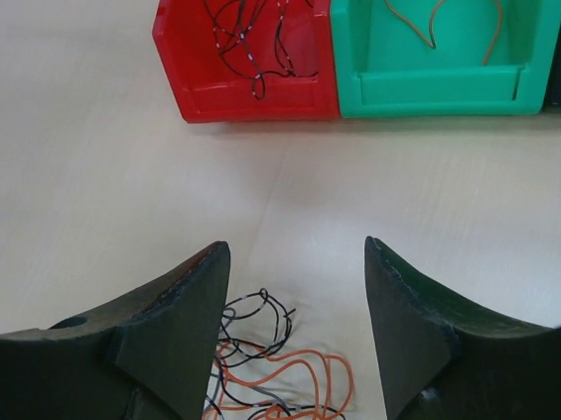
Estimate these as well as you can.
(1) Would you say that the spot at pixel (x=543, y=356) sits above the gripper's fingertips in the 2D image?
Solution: No.
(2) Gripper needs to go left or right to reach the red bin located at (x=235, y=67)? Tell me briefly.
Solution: Should be left.
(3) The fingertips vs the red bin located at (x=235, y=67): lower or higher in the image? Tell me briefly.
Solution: The fingertips are lower in the image.
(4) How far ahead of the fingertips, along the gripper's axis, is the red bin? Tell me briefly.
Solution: About 21.0 cm.
